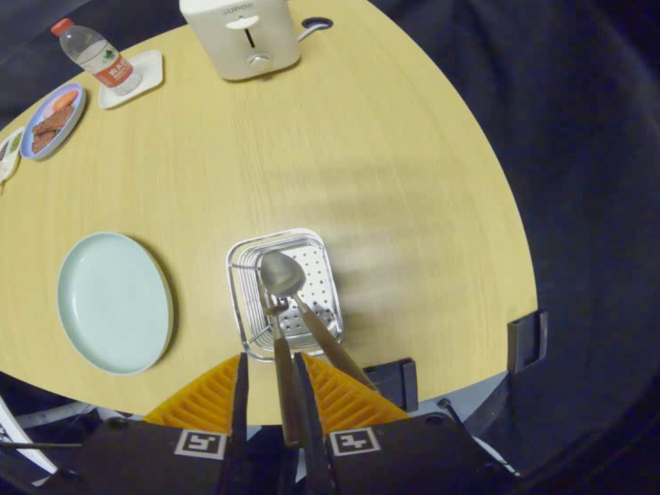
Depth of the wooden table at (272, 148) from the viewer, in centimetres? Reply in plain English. From the viewpoint of this photo, the wooden table at (272, 148) is 32.0 cm away.
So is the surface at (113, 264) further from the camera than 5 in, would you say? yes
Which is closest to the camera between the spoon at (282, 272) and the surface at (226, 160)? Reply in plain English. In the comparison between the spoon at (282, 272) and the surface at (226, 160), the closer to the camera is the spoon at (282, 272).
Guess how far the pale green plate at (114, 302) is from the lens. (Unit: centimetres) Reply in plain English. Measured from the camera, the pale green plate at (114, 302) is 27.9 cm away.
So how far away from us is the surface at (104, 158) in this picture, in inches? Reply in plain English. From the lens, the surface at (104, 158) is about 12.2 in away.
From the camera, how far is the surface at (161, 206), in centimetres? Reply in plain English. The range from the camera to the surface at (161, 206) is 30.6 cm.
